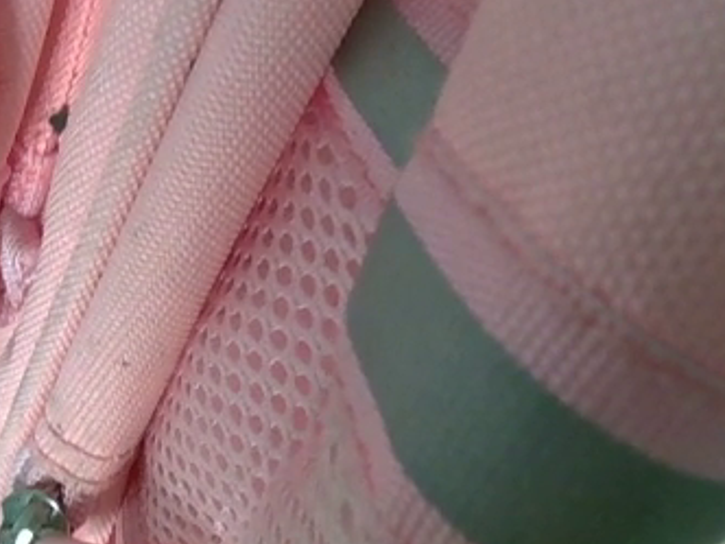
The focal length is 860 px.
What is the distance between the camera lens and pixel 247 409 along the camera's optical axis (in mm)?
94

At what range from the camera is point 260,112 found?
8.5cm

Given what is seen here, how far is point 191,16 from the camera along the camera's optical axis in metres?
0.08

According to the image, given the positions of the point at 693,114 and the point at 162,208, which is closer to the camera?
the point at 693,114

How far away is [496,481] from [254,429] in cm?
4.3

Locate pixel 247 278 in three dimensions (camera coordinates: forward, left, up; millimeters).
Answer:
(94, 12, -1)

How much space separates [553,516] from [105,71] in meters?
0.07

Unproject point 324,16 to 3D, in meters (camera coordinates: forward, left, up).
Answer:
(0.080, 0.004, 0.023)

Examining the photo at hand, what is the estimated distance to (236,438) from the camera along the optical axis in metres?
0.10

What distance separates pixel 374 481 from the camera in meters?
0.06

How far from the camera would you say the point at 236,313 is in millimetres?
96

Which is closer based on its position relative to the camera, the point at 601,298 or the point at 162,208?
the point at 601,298

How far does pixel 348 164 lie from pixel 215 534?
1.86 inches

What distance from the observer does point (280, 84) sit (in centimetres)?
8.3

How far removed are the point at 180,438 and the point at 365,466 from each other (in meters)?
0.05

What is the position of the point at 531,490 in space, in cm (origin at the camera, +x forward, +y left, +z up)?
(5.7, -1.1, -1.5)

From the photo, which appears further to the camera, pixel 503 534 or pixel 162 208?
pixel 162 208

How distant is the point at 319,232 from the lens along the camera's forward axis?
0.09 metres

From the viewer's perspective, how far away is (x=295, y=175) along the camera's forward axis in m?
0.09

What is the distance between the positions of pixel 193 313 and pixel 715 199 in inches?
2.44
